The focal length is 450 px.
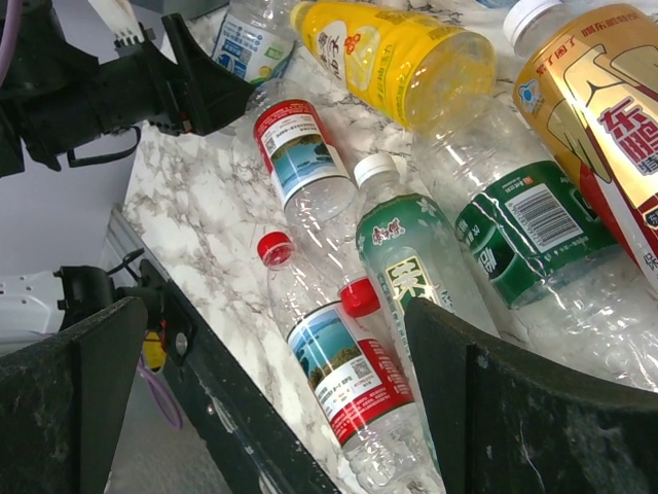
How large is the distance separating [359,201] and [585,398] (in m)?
0.302

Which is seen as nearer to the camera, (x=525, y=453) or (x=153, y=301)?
(x=525, y=453)

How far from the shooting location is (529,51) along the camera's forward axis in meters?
0.254

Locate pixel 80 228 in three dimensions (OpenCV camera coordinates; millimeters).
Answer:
(-467, -34, 800)

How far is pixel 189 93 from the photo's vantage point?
370mm

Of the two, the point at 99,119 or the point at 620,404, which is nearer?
the point at 620,404

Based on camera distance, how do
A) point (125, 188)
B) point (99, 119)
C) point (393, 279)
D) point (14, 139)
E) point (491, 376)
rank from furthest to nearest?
1. point (125, 188)
2. point (99, 119)
3. point (14, 139)
4. point (393, 279)
5. point (491, 376)

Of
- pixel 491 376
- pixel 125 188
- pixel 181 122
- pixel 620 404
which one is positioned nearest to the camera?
pixel 620 404

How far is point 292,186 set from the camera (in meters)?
0.356

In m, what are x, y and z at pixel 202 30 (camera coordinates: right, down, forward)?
(-0.178, -0.303, 0.609)

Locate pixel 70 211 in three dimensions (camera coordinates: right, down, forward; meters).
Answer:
(-0.472, -0.065, 0.774)

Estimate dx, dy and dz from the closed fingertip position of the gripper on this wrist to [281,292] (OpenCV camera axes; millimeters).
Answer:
(-24, 21, 247)

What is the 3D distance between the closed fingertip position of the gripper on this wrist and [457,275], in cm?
15.4

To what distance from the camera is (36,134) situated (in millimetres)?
329

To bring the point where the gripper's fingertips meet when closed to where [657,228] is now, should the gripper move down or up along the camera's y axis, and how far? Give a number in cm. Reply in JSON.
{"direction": "up", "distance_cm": 2.7}

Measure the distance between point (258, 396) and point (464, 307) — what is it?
0.933 ft

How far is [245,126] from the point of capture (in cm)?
51.9

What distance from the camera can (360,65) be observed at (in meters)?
0.306

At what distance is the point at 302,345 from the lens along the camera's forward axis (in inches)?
13.21

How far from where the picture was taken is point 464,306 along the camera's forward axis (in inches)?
10.37

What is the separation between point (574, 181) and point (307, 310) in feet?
0.724

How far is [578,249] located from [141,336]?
19.6 centimetres

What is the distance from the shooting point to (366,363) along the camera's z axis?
31.4 cm

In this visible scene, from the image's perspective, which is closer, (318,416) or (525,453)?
(525,453)

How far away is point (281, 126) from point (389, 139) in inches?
3.58

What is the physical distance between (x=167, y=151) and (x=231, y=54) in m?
0.291

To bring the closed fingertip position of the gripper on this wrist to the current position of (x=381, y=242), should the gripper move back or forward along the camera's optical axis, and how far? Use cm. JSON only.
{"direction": "forward", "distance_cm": 13.9}
